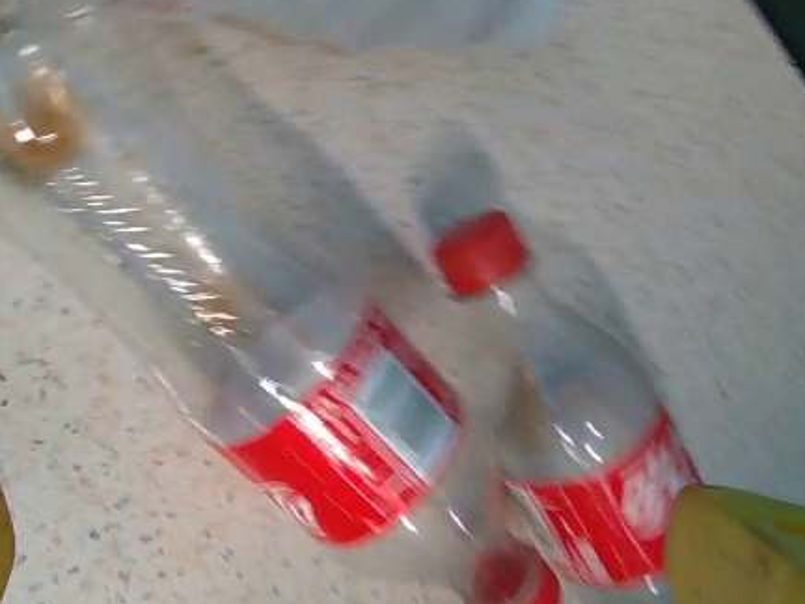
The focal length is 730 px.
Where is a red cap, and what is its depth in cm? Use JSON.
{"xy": [481, 252], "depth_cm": 23.1}
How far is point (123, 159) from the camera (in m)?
0.222
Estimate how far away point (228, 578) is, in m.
0.233
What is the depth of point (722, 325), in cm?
34.1
